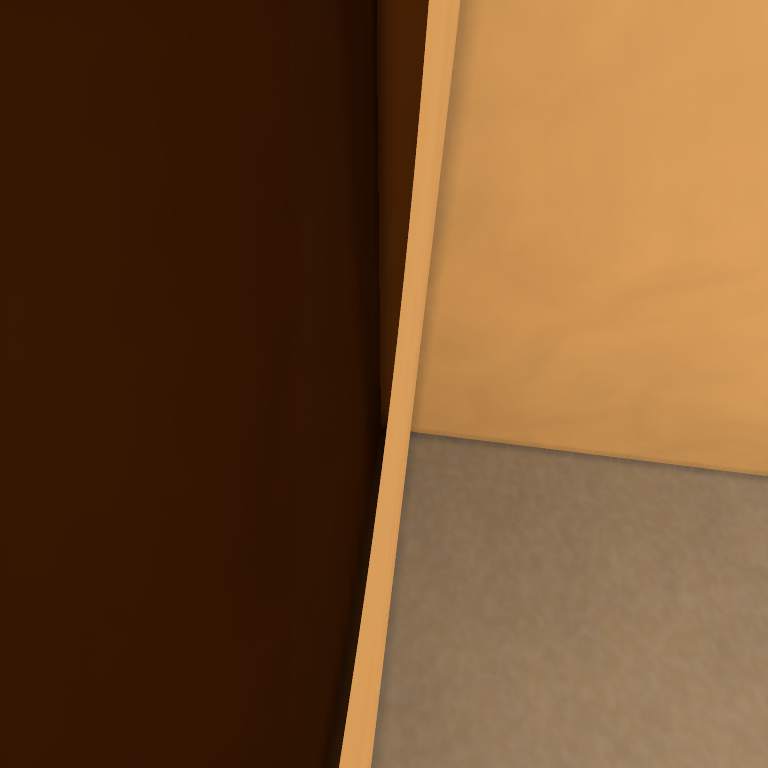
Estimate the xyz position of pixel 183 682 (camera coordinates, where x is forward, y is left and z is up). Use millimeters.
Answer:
(309, 144, -215)

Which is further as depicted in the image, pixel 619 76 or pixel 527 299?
pixel 527 299

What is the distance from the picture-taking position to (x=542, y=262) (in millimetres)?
1117

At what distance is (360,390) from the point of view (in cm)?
111.2

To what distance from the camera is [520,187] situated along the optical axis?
0.957m

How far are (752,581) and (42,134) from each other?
232.7 centimetres

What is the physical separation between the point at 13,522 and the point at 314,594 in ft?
2.361

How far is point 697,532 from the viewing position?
1764mm

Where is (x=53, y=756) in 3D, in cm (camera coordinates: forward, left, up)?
(19.2, 14.8, -16.6)

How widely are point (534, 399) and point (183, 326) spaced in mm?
1562

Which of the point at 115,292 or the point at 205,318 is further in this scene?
the point at 205,318

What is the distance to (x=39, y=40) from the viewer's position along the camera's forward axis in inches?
5.77

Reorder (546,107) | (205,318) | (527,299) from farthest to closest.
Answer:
(527,299) → (546,107) → (205,318)

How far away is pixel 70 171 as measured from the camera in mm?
165

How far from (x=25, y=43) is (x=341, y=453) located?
0.819 m

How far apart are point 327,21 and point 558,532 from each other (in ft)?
5.960

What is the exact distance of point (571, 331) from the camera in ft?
4.309

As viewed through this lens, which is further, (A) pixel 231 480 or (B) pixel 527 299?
(B) pixel 527 299

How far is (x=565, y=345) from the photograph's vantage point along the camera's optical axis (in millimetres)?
1370

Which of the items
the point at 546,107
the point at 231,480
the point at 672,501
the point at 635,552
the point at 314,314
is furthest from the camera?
the point at 672,501

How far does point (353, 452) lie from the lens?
1117mm

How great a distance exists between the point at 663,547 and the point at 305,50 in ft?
6.688

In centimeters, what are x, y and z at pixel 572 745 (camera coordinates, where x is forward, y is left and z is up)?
(139.4, -61.3, -117.5)
